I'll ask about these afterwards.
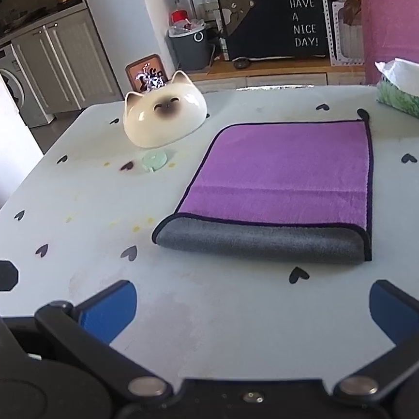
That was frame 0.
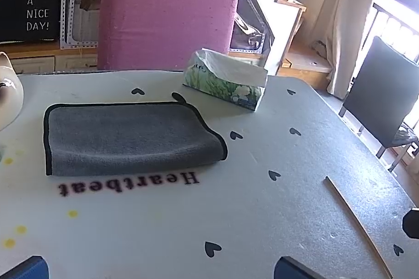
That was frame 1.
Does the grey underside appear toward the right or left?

left

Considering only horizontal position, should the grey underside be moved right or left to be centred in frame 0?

left

